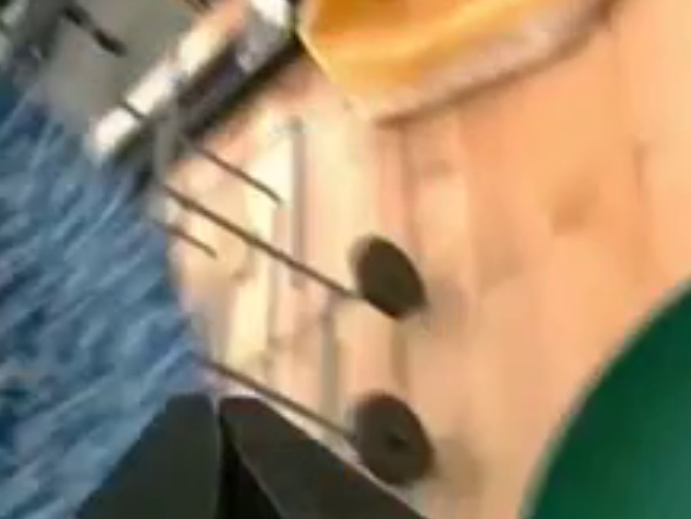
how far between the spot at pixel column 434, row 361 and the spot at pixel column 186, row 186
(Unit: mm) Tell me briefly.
Best guess: 357 mm.
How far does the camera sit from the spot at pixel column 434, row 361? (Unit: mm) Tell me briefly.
518 mm or so.
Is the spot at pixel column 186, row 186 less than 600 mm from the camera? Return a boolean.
false
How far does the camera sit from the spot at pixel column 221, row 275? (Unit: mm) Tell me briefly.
Depth: 701 mm.
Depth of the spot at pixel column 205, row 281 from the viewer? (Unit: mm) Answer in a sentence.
I'd say 715 mm.
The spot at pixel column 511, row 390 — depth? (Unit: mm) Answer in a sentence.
It's roughly 474 mm from the lens.
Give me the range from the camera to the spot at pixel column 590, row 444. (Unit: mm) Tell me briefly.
Roughly 387 mm from the viewpoint.
